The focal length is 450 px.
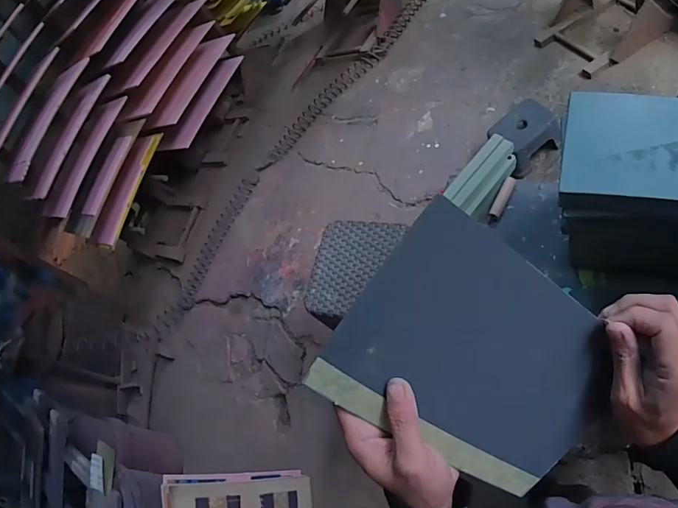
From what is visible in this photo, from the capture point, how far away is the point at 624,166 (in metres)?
0.422

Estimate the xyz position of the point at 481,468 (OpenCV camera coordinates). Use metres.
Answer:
(0.101, 0.166, 0.308)

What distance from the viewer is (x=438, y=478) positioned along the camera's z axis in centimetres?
27.4

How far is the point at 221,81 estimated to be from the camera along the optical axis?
97.17 inches

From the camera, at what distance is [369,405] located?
0.301 m

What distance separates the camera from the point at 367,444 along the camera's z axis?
295 mm

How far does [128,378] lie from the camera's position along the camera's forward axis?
8.342 feet

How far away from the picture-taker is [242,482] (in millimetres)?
1440

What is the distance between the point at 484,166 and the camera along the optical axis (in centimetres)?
76.5

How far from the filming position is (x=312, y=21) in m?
3.432

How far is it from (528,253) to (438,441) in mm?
491

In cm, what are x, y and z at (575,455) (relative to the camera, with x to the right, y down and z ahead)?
(66.2, 60.7, 110.7)

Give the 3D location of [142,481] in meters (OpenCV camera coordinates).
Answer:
(-0.691, 0.682, 1.226)
